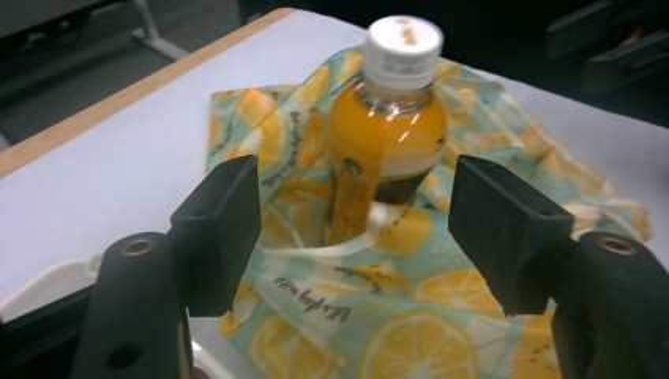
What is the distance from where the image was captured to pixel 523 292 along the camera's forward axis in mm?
80

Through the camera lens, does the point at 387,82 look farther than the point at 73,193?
No

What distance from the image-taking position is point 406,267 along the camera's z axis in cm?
16.6

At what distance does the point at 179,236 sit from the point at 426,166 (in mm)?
116

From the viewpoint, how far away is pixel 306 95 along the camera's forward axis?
226 millimetres

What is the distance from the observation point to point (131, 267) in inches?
2.54

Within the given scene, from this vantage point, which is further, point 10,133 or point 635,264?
point 10,133

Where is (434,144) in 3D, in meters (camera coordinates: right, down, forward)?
(0.045, -0.020, 0.153)

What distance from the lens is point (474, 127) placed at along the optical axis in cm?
30.7

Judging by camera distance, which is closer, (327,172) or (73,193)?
(327,172)

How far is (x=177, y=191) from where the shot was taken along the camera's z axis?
29.2 centimetres

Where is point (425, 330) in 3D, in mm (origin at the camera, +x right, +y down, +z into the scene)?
(40, 63, 152)

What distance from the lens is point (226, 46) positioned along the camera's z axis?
1.522 feet

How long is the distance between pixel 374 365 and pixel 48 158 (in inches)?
13.41

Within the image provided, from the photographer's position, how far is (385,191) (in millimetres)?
167

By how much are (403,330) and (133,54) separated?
1.89 m

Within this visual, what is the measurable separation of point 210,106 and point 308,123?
0.15m

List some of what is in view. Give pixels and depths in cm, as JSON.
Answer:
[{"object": "bottle", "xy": [385, 135], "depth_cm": 14.6}]
